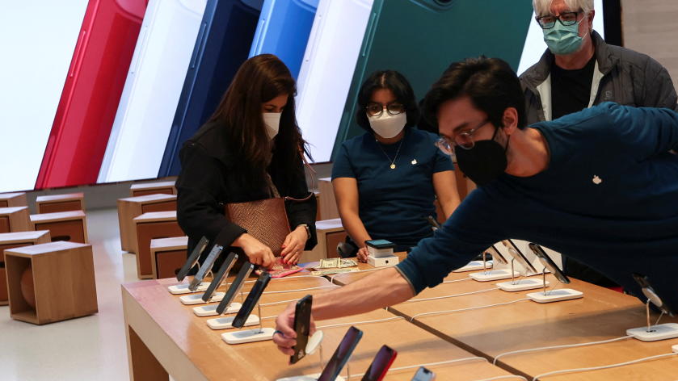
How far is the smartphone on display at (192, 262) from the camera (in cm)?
266.8
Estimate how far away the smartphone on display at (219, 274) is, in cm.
242.8
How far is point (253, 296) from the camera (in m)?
2.051
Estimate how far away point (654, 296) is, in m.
1.875
